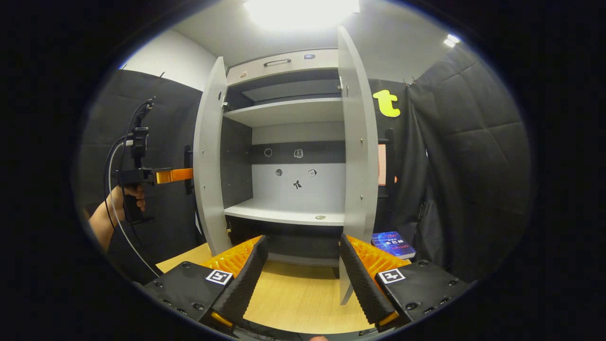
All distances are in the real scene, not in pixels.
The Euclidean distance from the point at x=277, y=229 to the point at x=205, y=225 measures 40.9cm.
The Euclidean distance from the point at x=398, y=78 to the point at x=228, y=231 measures 171.6cm.
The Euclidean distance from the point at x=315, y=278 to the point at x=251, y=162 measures 76.5cm.
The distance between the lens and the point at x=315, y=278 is 54.1cm.
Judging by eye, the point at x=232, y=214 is 56.0cm from the camera.
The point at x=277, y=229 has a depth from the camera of 73.6cm.
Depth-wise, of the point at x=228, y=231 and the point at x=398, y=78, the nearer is the point at x=228, y=231.
